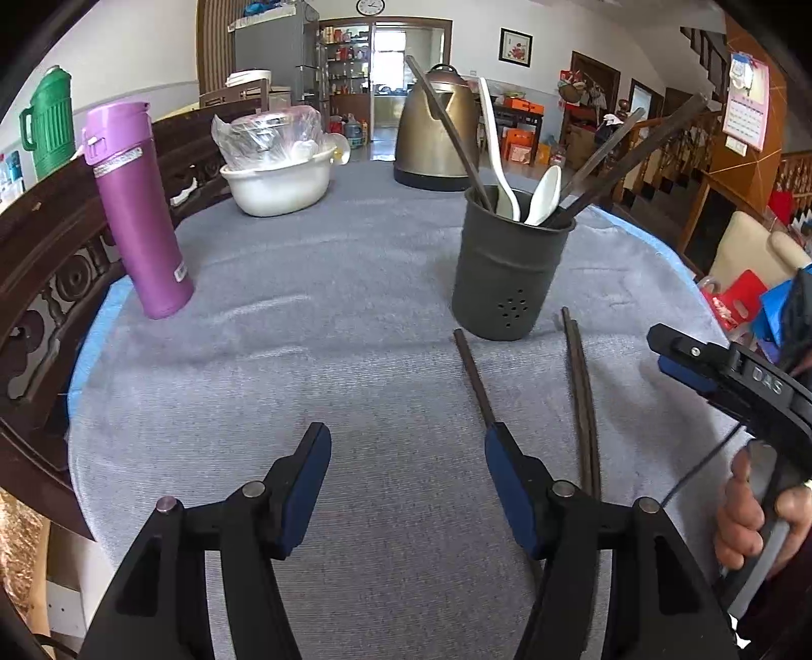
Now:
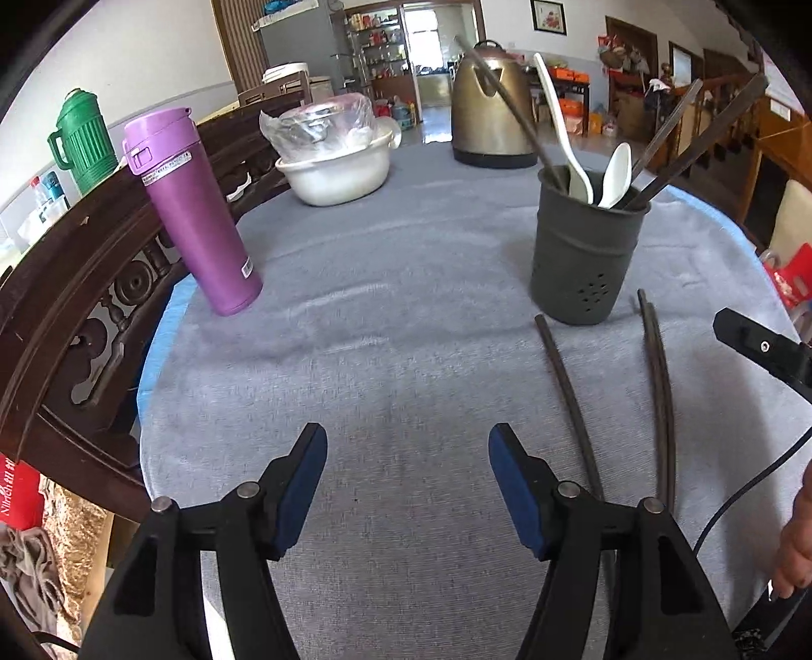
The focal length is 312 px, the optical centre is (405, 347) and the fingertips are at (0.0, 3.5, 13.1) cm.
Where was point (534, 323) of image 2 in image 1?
[453, 337]
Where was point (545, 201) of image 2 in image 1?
[470, 218]
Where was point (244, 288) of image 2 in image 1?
[177, 293]
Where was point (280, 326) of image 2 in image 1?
[206, 332]
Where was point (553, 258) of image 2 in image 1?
[474, 273]
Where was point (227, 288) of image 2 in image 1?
[160, 291]
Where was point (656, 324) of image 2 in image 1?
[579, 340]
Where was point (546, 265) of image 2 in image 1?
[467, 281]
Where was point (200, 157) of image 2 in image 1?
[150, 155]
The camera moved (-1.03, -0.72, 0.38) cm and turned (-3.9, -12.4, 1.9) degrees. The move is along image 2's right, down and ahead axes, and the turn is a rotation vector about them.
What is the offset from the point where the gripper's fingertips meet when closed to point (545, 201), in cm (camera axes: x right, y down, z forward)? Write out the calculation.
In image 1: (470, 218)
Lens distortion: too large to triangulate
Depth ≈ 17.3 cm
Right of the camera ≈ 9.1 cm
Down from the camera ≈ -9.5 cm
Offset = (right, down, depth) − fingertips = (9.1, -9.5, 17.3) − (0.0, 3.5, 13.1) = (9.1, -13.0, 4.2) cm
Between the fingers? no
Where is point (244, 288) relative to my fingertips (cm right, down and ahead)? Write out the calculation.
In image 1: (177, 293)
Lens distortion: too large to triangulate
Depth ≈ 28.3 cm
Right of the camera ≈ -16.4 cm
Down from the camera ≈ -6.0 cm
Offset = (right, down, depth) − fingertips = (-16.4, -6.0, 28.3) − (0.0, 3.5, 13.1) = (-16.4, -9.5, 15.2) cm
Between the fingers? no
